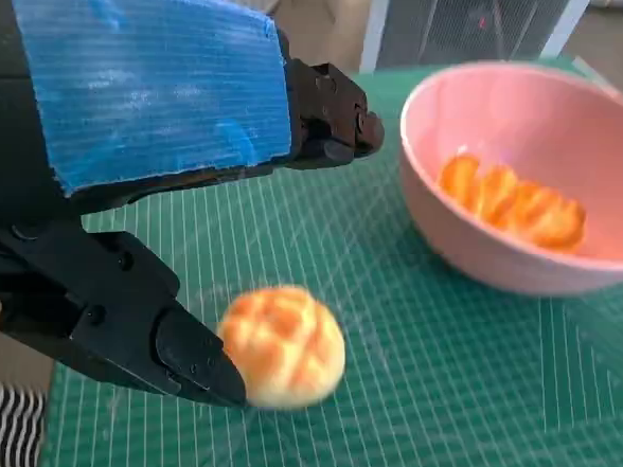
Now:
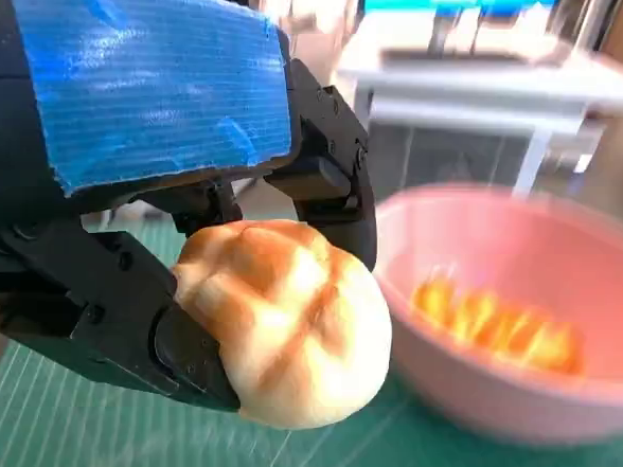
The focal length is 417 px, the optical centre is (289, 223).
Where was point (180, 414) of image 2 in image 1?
[236, 264]
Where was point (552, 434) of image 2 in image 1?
[548, 288]
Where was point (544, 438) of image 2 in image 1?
[540, 290]
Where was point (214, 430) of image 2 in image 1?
[266, 277]
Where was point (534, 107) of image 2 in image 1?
out of view
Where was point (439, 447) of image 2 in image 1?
[450, 291]
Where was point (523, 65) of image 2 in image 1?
out of view
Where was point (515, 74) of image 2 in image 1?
out of view
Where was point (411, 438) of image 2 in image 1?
[428, 284]
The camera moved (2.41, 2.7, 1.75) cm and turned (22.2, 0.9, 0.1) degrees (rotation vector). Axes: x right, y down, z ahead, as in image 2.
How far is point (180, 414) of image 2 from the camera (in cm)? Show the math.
In image 1: (236, 264)
Lens distortion: small
With the camera's turn undone = (236, 264) rotated by (-22.2, -0.9, -0.1) degrees = (222, 443)
Parallax in x = 222 - 180 = 42 px
Pixels from centre = 222 - 289 = -67 px
Depth = (focal length * move right - pixels from centre * move ahead) / parallax = (417 * 2.41 - (-67) * 1.75) / 42 = (1004.97 - (-117.25)) / 42 = 1122.22 / 42 = 26.7 cm
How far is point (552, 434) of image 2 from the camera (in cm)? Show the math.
In image 1: (548, 288)
Lens distortion: small
With the camera's turn undone = (548, 288) rotated by (-22.2, -0.9, -0.1) degrees = (578, 472)
Parallax in y = 472 - 434 = 38 px
Pixels from centre = 472 - 223 = 249 px
Depth = (focal length * move down - pixels from centre * move ahead) / parallax = (417 * 2.7 - 249 * 1.75) / 38 = (1125.9 - 435.75) / 38 = 690.15 / 38 = 18.2 cm
